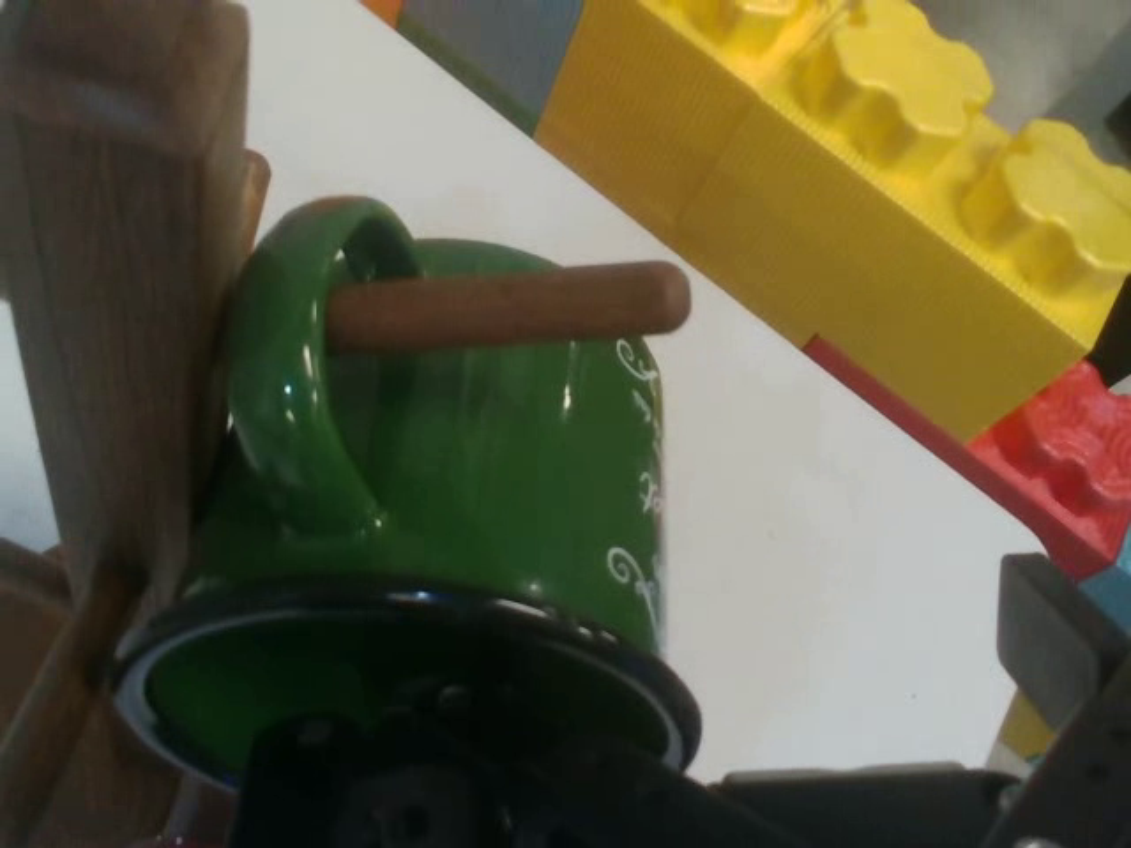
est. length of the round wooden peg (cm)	4.8
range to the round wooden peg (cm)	13.4
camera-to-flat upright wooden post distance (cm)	12.7
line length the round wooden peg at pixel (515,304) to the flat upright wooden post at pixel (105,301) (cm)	4.8
